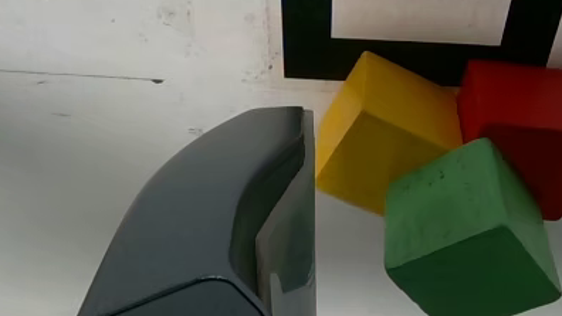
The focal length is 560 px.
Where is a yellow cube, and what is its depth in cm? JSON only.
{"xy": [390, 119], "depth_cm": 18.0}
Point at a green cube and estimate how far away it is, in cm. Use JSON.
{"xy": [470, 254], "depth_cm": 15.9}
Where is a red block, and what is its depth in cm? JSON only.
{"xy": [535, 112], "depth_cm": 17.8}
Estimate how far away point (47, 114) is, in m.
0.246
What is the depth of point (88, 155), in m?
0.260
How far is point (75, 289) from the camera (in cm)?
33.6
